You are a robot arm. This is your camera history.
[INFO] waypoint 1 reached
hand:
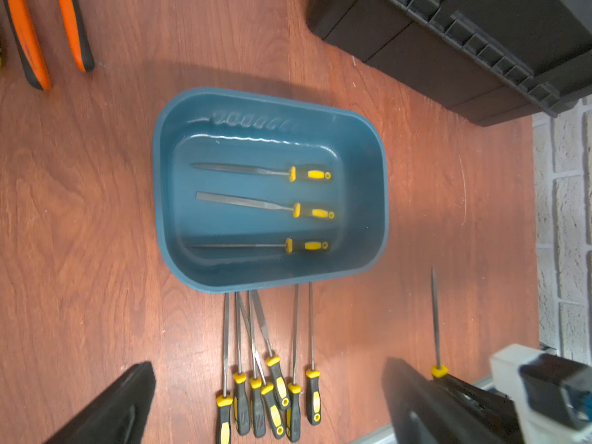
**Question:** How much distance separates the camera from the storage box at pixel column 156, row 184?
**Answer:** 18.8 cm

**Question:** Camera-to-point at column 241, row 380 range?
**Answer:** 26.7 cm

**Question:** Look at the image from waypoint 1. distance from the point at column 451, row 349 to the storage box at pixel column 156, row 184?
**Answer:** 52.4 cm

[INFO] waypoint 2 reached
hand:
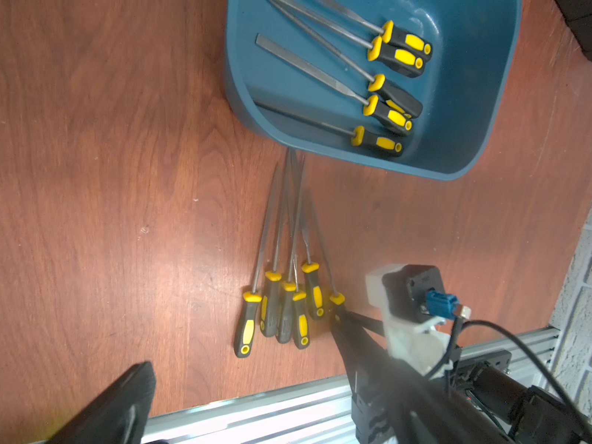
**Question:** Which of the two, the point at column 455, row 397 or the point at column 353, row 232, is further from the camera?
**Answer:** The point at column 353, row 232

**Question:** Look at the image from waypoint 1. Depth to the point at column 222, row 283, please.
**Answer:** 21.7 cm

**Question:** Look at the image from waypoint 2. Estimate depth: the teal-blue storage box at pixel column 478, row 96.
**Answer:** 25.7 cm

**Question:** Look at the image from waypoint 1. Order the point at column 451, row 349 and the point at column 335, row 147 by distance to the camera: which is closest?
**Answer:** The point at column 335, row 147

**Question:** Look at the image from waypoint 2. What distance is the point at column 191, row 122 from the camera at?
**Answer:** 18.8 cm

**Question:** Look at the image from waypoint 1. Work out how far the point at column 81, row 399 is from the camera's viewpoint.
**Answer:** 21.1 cm

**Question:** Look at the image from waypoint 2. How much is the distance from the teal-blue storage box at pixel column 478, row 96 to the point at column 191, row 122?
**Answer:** 26.6 cm

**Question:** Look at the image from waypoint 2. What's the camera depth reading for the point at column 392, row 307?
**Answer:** 22.4 cm

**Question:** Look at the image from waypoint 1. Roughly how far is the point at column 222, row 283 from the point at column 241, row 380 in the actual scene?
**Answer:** 12.3 cm

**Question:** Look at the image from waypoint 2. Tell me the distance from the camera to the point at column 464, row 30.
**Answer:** 25.9 cm

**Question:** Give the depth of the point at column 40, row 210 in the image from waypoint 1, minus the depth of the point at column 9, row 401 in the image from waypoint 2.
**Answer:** 3.7 cm

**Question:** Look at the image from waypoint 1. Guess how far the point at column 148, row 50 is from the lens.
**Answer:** 24.6 cm

